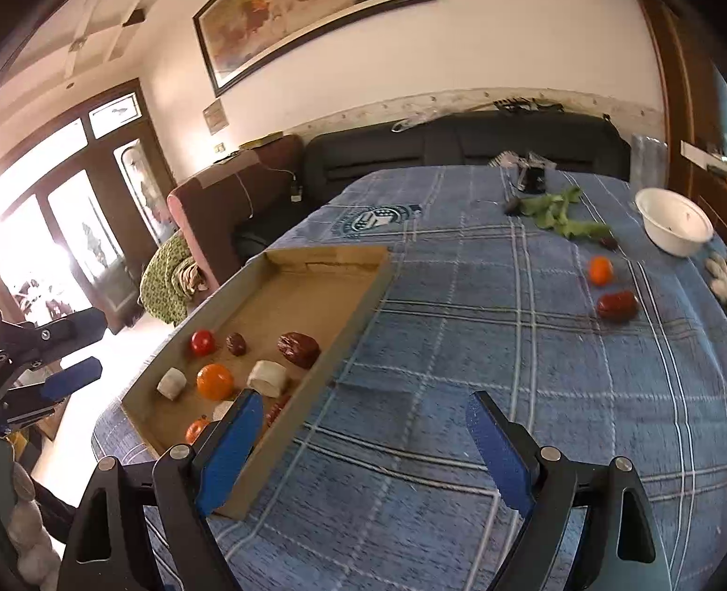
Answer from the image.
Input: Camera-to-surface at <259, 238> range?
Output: approximately 139.8 cm
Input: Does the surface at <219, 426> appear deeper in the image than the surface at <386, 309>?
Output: no
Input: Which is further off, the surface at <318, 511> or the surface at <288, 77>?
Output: the surface at <288, 77>
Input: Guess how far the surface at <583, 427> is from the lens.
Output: approximately 13.8 cm
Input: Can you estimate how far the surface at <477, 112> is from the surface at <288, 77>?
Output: approximately 127.9 cm
